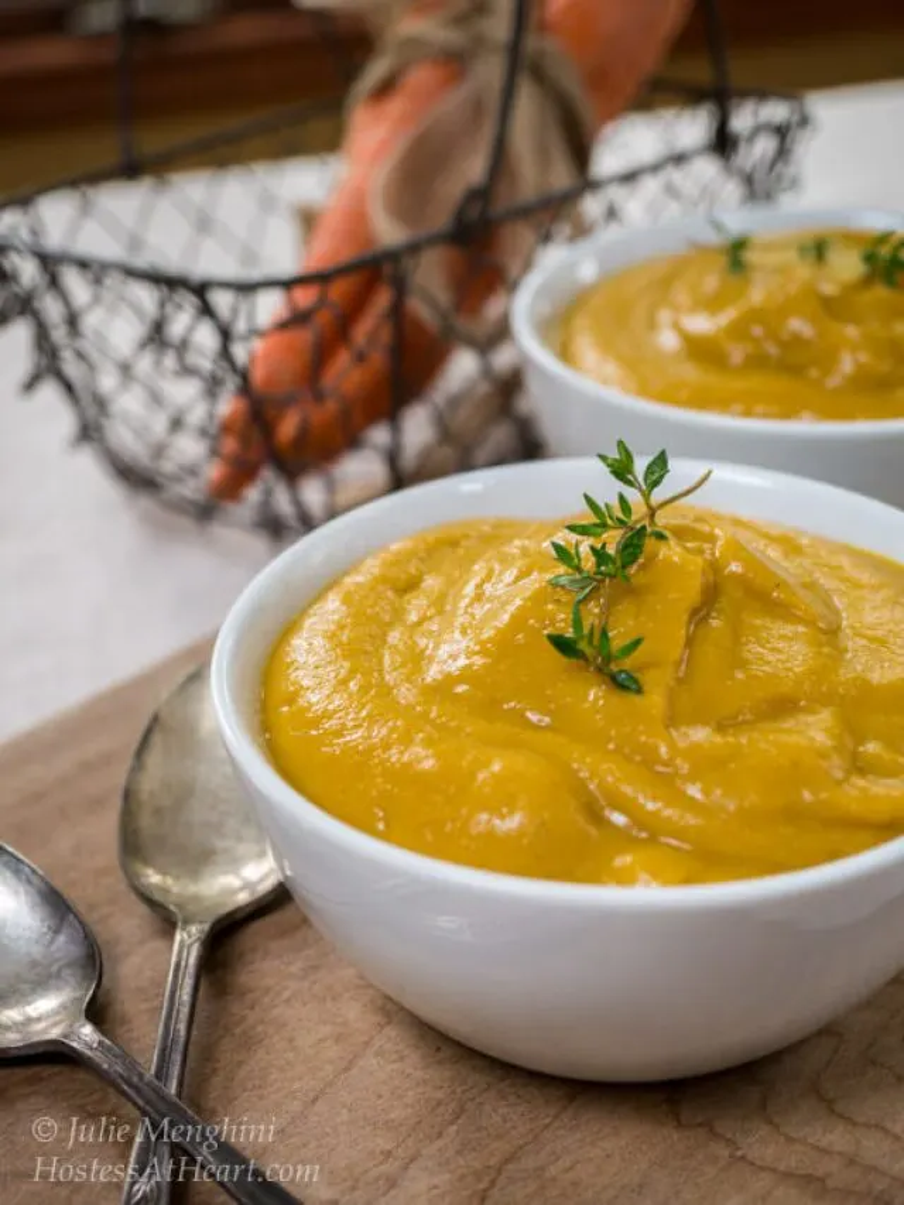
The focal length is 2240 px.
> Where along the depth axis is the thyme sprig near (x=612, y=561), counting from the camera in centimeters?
35.2
